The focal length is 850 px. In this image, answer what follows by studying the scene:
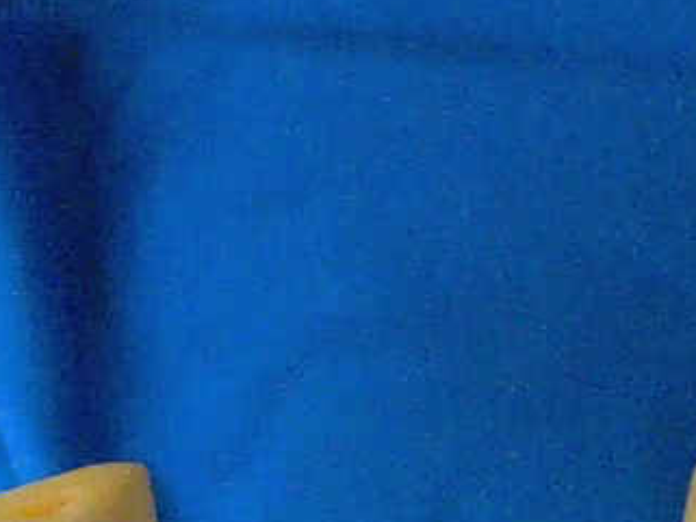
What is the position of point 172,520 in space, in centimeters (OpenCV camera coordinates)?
(-3.1, 4.6, 15.8)

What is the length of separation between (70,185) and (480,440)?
0.088 meters

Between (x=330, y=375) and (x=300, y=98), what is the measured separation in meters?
0.042

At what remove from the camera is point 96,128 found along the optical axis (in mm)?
153

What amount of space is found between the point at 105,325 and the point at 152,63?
0.164 ft

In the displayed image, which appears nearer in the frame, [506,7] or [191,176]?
[506,7]

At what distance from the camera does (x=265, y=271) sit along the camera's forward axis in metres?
0.135

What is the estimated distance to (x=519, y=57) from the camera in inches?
4.08

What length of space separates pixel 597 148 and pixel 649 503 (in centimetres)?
4.6

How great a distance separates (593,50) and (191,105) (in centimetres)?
6.7

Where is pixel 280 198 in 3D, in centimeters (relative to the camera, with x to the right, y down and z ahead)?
(-1.0, -1.0, 13.1)

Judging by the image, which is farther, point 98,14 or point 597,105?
point 98,14

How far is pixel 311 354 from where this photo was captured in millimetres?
133

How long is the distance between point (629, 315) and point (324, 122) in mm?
50

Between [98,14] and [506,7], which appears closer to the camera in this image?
[506,7]

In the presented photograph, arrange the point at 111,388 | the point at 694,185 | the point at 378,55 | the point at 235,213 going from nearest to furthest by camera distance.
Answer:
the point at 694,185, the point at 378,55, the point at 235,213, the point at 111,388

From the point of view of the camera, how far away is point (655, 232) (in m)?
0.099

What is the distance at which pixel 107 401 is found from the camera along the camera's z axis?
0.160 m

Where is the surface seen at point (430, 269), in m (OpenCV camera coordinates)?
(0.012, 0.001, 0.118)

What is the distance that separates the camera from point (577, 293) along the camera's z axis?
0.349 ft

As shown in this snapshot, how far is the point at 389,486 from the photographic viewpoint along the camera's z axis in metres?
0.132

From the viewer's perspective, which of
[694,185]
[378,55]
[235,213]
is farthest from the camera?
[235,213]

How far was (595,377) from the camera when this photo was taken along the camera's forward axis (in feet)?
0.355
